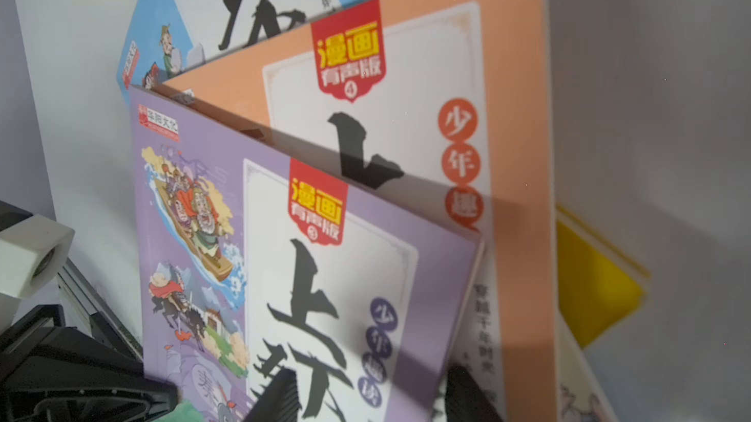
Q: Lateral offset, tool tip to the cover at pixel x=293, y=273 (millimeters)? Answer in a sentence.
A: To line the gripper up with the cover at pixel x=293, y=273, it needs to move 26 millimeters to the left.
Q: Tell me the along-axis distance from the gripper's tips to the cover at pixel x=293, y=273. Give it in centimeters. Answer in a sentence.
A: The fingertips would draw level with the cover at pixel x=293, y=273 after a forward move of 3.1 centimeters.
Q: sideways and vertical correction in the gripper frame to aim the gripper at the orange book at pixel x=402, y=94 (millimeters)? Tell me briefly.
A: Move 8 millimeters to the right and 70 millimeters up.
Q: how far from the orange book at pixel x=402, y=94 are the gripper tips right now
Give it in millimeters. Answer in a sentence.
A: From the fingertips, the distance to the orange book at pixel x=402, y=94 comes to 74 millimeters.
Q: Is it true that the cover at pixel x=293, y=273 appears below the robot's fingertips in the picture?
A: No.
